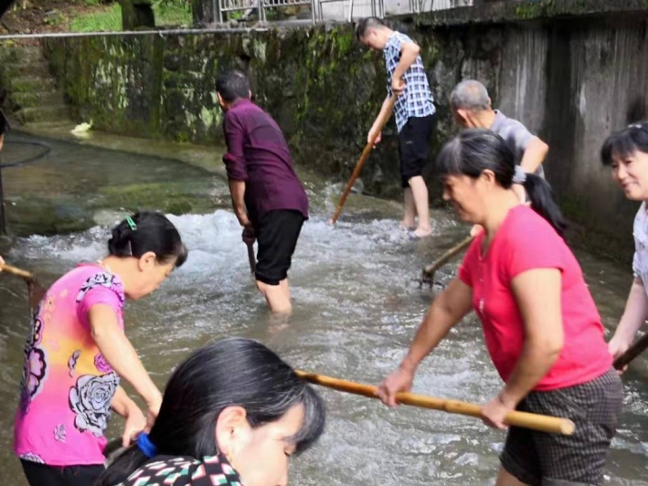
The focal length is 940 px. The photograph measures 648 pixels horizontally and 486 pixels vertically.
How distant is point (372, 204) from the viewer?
10.3 meters

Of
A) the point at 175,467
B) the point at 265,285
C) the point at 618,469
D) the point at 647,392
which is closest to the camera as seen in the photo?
the point at 175,467

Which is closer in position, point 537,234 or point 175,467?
point 175,467

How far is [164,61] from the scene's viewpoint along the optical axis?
15359 millimetres

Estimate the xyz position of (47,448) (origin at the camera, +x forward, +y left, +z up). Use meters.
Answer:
(2.96, 0.88, -0.65)

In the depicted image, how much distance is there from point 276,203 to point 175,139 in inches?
375

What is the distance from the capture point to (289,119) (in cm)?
1237

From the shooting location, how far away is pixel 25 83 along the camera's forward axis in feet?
60.5

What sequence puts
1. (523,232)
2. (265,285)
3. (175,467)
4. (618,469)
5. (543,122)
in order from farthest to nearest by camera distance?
(543,122) > (265,285) > (618,469) > (523,232) > (175,467)

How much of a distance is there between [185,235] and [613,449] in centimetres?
568

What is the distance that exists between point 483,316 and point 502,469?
69cm

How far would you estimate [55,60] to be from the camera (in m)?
18.7

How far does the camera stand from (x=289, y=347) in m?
6.14

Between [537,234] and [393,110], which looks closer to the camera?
[537,234]

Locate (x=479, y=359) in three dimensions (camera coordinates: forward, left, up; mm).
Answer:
(5786, -952, -714)

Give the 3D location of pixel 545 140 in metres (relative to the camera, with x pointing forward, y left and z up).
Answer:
(8.28, -1.93, 0.90)

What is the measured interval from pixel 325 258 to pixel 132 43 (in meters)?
9.32

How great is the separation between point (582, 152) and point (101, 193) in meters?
6.08

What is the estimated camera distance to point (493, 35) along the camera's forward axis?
8.95 m

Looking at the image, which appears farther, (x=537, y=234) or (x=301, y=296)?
(x=301, y=296)

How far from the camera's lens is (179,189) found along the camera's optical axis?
11.5 meters

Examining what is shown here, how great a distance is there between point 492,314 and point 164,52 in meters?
13.2

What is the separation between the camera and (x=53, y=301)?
299 cm
